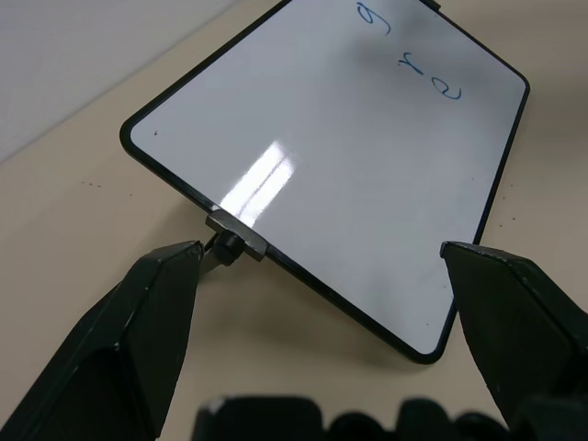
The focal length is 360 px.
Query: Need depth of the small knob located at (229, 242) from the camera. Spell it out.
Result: One hundred sixty-five millimetres
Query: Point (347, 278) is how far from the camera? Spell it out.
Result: One hundred eighty-four millimetres
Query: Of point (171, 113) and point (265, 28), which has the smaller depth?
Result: Point (171, 113)
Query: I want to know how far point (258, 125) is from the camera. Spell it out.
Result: Two hundred two millimetres
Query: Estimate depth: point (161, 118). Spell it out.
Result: One hundred eighty-three millimetres
